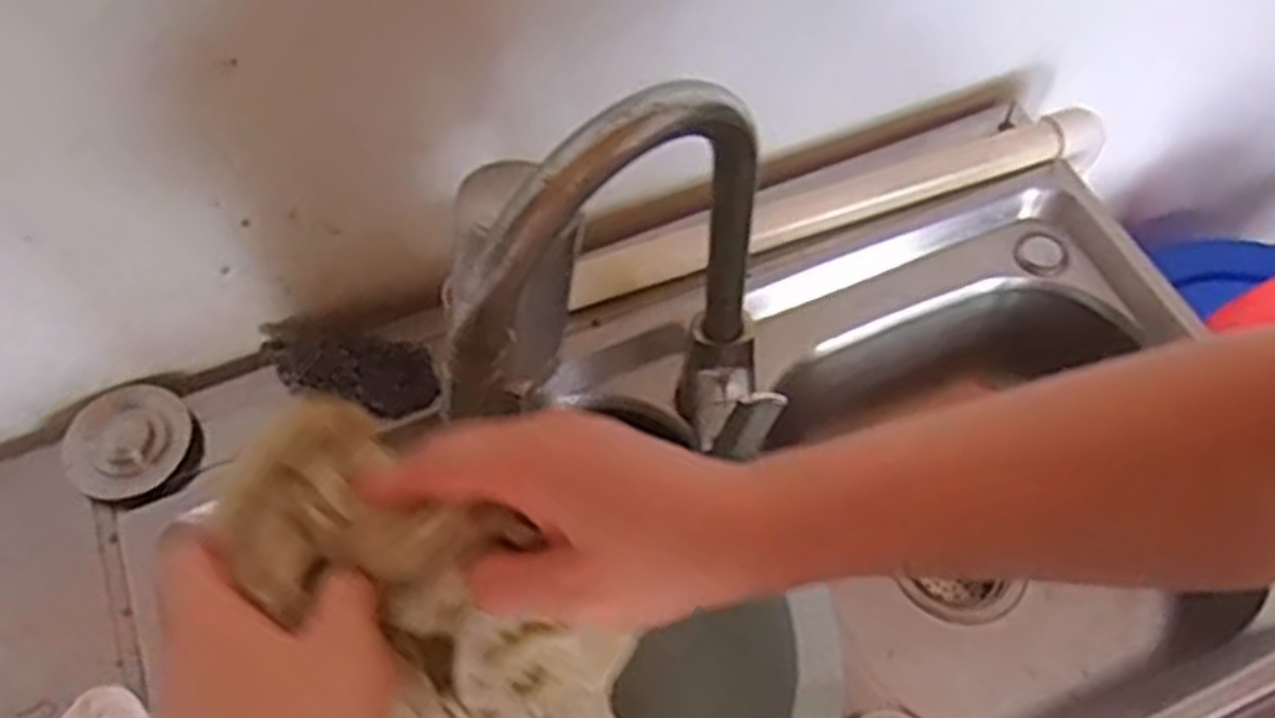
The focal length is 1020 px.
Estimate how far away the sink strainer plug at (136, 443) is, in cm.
70.6
